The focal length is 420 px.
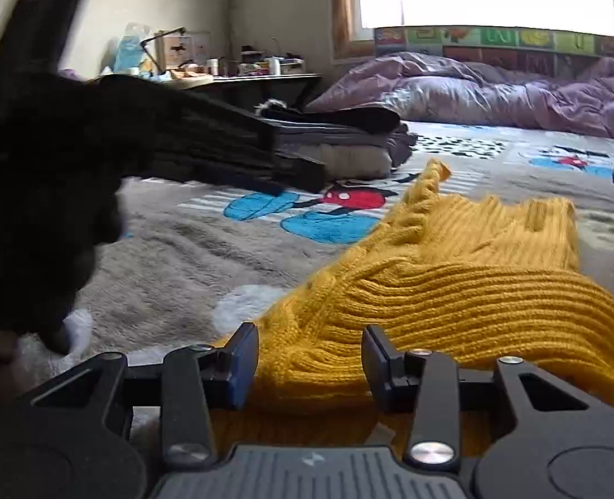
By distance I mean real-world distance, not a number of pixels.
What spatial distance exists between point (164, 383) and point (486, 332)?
0.465ft

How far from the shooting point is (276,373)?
0.565 ft

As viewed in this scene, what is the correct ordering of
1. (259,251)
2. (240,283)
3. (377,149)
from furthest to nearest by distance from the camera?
(377,149), (259,251), (240,283)

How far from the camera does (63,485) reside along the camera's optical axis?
43 mm

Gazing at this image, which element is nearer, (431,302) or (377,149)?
(431,302)

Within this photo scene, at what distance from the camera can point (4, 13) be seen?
4.066 ft

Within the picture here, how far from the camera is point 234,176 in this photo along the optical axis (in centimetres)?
20.1

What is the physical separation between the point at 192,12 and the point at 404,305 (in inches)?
97.81

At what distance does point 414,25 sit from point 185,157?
197.9 centimetres

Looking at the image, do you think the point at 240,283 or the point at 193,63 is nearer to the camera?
the point at 240,283

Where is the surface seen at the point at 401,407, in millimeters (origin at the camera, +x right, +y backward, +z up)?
(23, -97, -40)

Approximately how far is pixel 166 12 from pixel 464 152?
194.9 centimetres

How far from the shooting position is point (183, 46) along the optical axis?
6.722 feet

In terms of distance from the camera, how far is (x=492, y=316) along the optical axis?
0.179 m

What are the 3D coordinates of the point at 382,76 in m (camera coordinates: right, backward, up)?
(0.335, -1.702, 0.760)

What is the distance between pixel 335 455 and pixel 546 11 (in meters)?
2.110

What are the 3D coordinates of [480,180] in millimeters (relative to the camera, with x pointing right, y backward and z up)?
(256, -571, 101)

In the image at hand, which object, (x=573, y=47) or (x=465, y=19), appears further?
(x=465, y=19)

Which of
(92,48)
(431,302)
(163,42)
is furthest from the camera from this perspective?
(163,42)

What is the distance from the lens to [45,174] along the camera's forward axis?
146 mm

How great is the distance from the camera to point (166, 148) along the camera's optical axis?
16.4 centimetres

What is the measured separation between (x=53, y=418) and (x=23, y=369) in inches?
9.00

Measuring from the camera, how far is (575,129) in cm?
119.4
